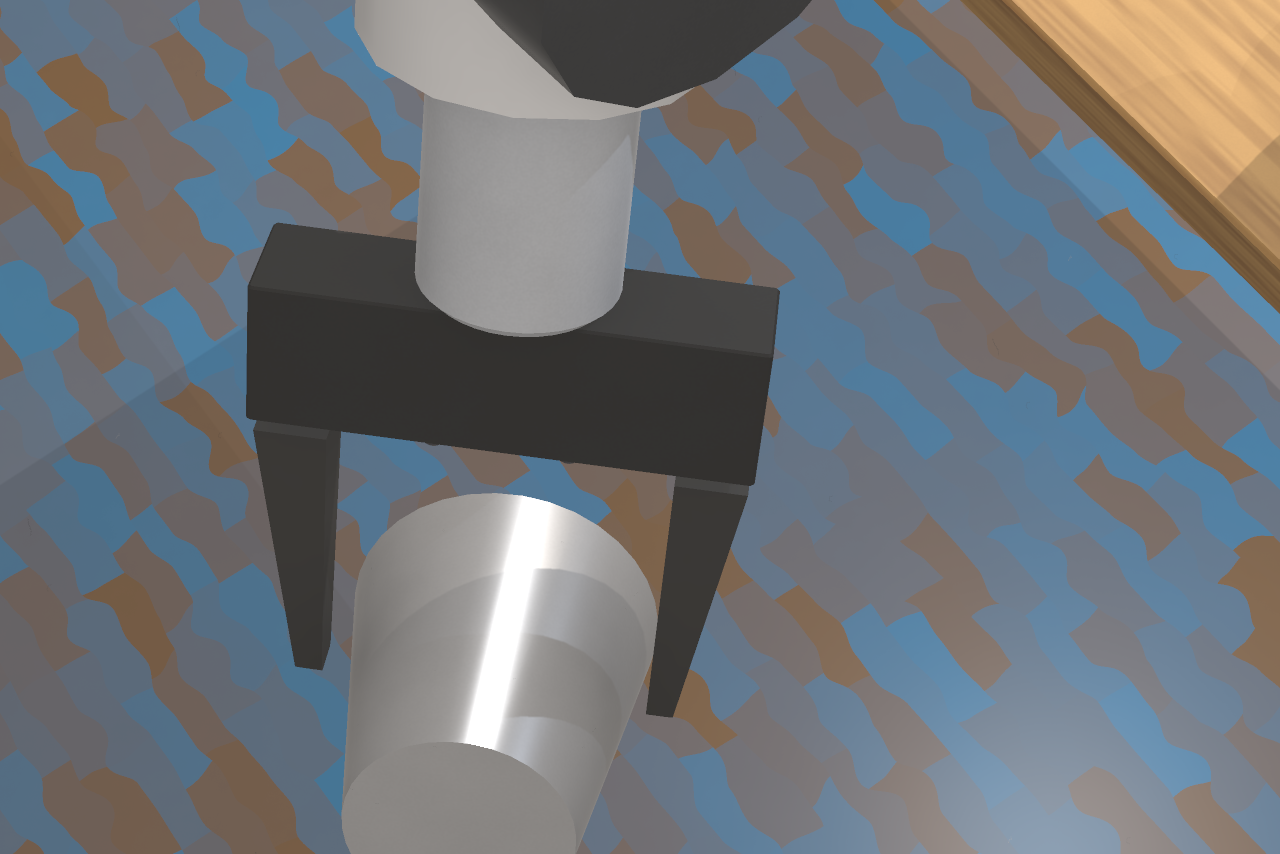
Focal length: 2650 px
[request] Is the surface at [165, 132] farther from the camera than the cup at [489, 678]?
[reply] yep
[request] Please compare the surface at [497, 458] and the surface at [489, 784] and say which is nearer to the camera.
[reply] the surface at [489, 784]
[request] Need depth of the surface at [45, 287] from the camera. Report lengths in centimeters. Roughly is fine. Don't use digits.
[reply] two hundred six centimetres
[request] Estimate depth: the surface at [622, 460]. Report lengths in centimeters. Roughly is fine. Don't use digits.
[reply] sixty-five centimetres
[request] Is the surface at [706, 316] less than 100 centimetres away from where the picture was taken?
[reply] yep
[request] Please report the distance between the lens and the surface at [936, 567]. Report lengths in centimeters. Roughly is fine. Don't use digits.
[reply] one hundred eighty-eight centimetres
